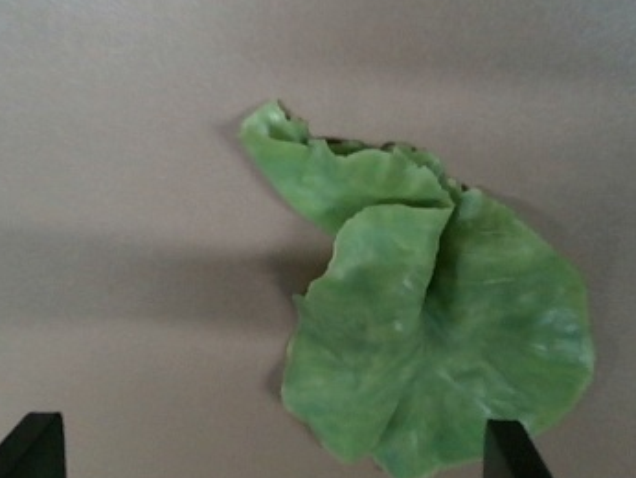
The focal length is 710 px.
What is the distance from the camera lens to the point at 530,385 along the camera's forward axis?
9.97 inches

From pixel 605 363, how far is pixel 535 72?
0.108 meters

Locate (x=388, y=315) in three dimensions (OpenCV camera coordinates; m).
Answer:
(0.022, 0.023, 0.226)

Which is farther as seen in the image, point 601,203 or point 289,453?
point 289,453

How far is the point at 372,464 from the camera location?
0.271 m

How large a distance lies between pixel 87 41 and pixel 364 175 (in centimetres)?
9.5

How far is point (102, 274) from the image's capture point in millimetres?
241

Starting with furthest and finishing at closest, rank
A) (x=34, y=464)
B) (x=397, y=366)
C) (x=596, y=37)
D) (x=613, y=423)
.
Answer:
(x=613, y=423) → (x=397, y=366) → (x=596, y=37) → (x=34, y=464)

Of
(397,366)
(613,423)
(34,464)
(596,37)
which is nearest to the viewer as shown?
(34,464)

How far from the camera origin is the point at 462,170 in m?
0.231

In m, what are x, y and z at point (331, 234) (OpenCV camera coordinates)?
(0.005, -0.002, 0.235)

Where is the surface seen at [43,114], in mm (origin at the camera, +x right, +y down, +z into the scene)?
(-87, -39, 222)

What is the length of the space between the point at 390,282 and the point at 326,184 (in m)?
0.036

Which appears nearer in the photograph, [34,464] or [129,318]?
[34,464]

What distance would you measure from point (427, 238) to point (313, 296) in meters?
0.041

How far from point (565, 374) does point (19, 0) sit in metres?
0.216

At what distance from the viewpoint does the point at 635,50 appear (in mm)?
218

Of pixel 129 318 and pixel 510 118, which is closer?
pixel 510 118

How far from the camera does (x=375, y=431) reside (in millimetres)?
254

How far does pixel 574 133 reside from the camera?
0.227 metres

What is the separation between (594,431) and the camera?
0.266 metres

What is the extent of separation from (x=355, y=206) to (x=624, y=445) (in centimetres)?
14.0

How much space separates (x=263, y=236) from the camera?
238mm
